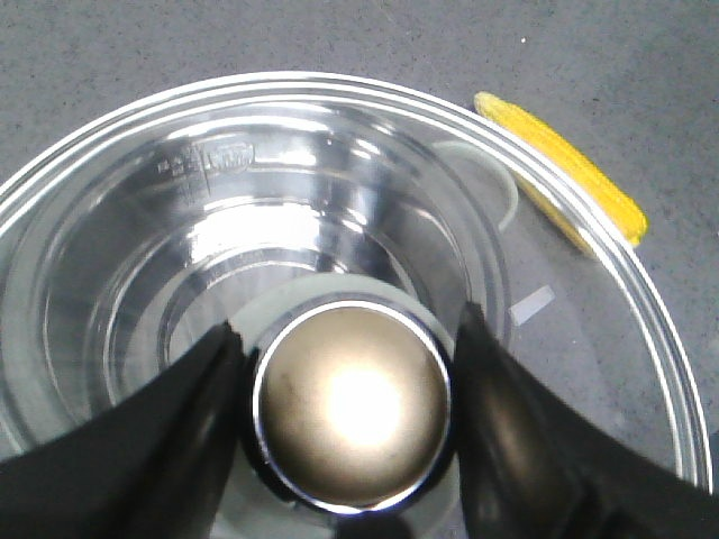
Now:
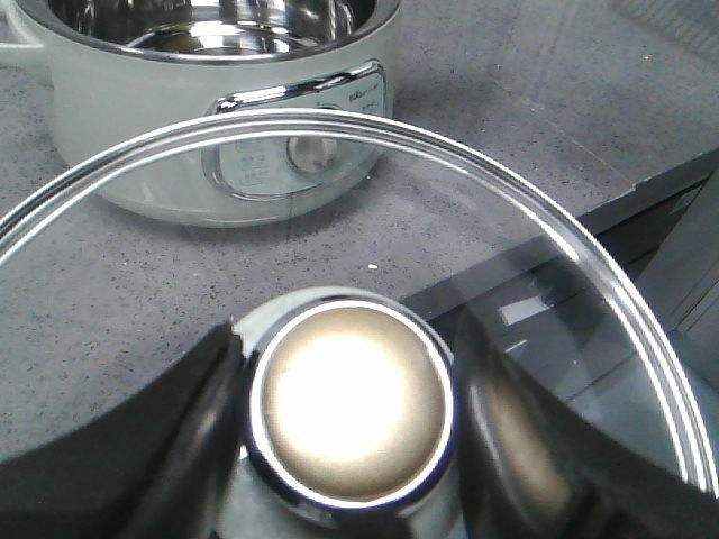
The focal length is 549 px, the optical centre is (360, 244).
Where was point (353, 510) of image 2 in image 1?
moved
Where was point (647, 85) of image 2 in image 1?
out of view
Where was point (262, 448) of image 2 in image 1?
moved
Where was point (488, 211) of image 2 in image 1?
hidden
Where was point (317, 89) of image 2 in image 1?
hidden
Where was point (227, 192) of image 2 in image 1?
out of view
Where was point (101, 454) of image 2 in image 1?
on the gripper
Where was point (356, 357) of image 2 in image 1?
moved
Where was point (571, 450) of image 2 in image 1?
on the gripper
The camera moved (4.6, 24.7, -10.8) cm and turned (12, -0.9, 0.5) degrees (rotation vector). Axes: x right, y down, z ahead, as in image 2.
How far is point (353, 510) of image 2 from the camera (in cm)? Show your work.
Match in image 1: it moved, so can't triangulate
Depth ≈ 9.4 cm
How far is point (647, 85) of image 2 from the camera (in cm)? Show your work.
Match in image 1: out of view, so can't triangulate
Depth ≈ 57.1 cm
